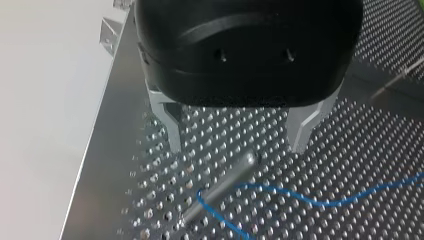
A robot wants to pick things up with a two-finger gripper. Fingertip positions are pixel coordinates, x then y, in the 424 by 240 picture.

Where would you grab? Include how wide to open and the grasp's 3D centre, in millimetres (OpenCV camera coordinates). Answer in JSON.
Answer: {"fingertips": [[216, 146], [254, 206]], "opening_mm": 51, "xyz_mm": [14, 33, 220]}

